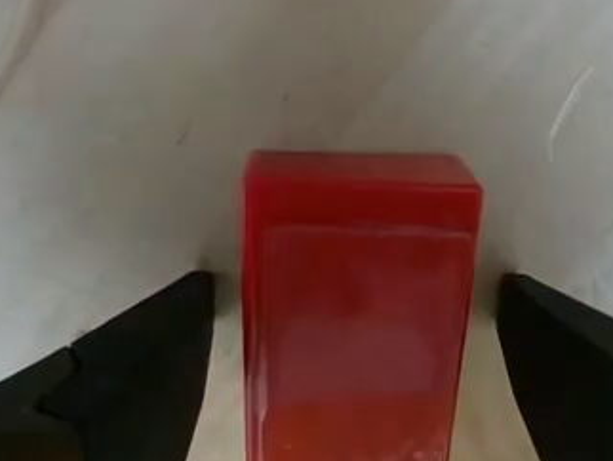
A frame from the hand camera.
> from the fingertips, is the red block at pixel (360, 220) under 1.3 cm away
Nope.
